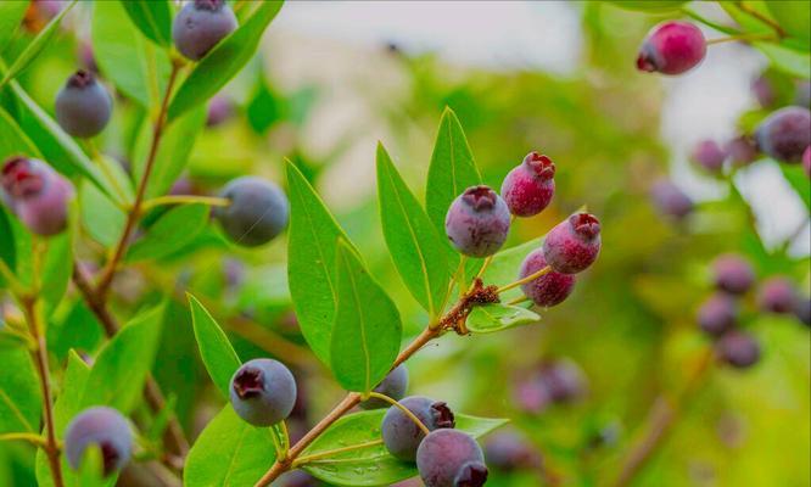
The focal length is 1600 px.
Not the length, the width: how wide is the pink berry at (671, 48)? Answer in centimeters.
Approximately 0.8 cm.

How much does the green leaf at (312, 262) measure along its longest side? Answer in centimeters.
It's about 2.6 cm long.

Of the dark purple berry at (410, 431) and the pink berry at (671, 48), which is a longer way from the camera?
The pink berry is more distant.

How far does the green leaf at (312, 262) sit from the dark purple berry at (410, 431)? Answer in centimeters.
2.6 cm

